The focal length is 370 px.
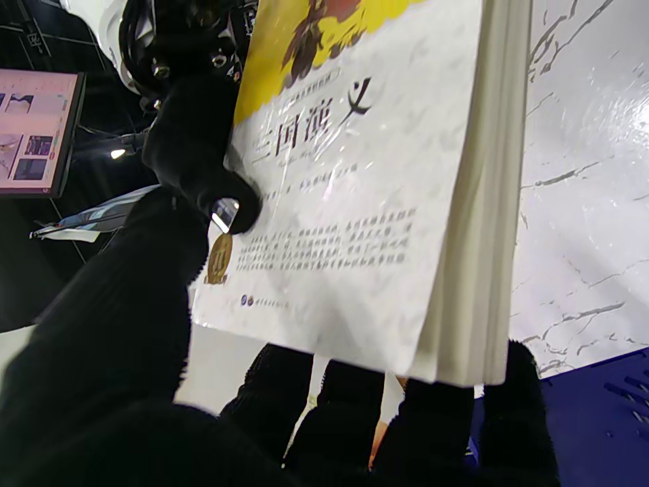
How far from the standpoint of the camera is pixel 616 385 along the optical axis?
0.174 meters

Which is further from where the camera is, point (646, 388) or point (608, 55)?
point (608, 55)

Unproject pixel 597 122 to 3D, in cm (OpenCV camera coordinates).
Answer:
(15.5, -6.9, 20.8)

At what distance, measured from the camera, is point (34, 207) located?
3.273 metres

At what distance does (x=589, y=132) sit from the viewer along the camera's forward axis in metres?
0.215

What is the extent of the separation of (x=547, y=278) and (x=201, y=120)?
0.264 metres

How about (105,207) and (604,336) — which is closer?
(604,336)

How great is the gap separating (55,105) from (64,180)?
0.791 feet

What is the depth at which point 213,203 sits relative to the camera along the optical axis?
163 millimetres

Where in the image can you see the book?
(351, 203)

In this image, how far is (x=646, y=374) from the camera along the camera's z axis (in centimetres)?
17.5

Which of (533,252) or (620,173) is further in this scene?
(533,252)

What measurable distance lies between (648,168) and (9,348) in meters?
1.411

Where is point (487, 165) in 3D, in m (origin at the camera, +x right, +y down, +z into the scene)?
(0.034, -0.016, 0.076)

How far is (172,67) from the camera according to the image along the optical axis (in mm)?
210

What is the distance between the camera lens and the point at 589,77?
20.7cm

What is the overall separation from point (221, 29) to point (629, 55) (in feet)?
0.692

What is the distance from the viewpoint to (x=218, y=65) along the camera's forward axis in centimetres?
21.6
